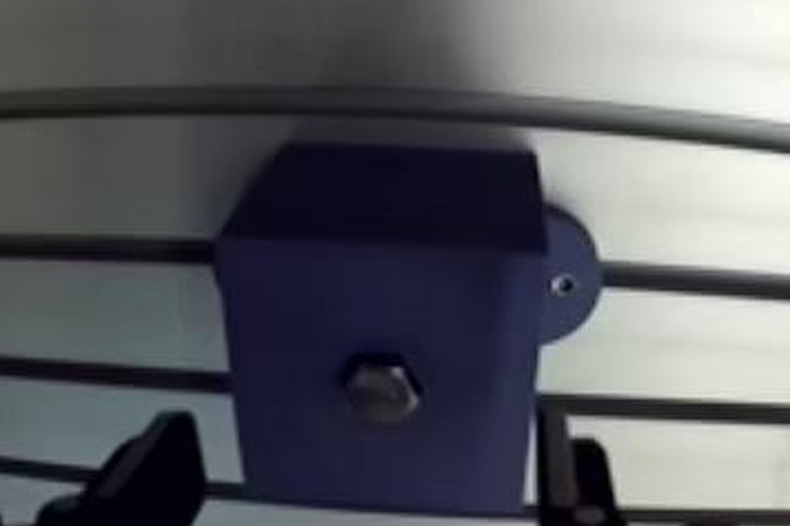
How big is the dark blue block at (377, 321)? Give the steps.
True size ≈ 9.8 cm
Opposite edges: (371, 508), (384, 148)
Apparent size = √((384 - 371)² + (508 - 148)²) = 360 px
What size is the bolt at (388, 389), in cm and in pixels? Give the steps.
True size ≈ 1.7 cm
Opposite edges: (345, 389), (418, 389)
Apparent size = 418 - 345 = 73 px
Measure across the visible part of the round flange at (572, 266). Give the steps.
True size ≈ 3.6 cm
Opposite edges: (569, 335), (575, 219)
Apparent size = √((575 - 569)² + (335 - 219)²) = 116 px
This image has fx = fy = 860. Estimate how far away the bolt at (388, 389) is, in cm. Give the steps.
Depth = focal length · true size / apparent size = 860 · 1.7 / 73 = 20.0 cm
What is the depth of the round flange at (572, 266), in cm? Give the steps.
Depth = focal length · true size / apparent size = 860 · 3.6 / 116 = 26.7 cm
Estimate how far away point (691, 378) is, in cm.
28.5
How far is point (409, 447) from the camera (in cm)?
20.9
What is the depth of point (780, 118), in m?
0.238
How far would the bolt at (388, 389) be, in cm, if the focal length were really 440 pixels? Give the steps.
Depth = focal length · true size / apparent size = 440 · 1.7 / 73 = 10.2 cm
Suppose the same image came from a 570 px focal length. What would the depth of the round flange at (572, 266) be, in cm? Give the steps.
Depth = focal length · true size / apparent size = 570 · 3.6 / 116 = 17.7 cm
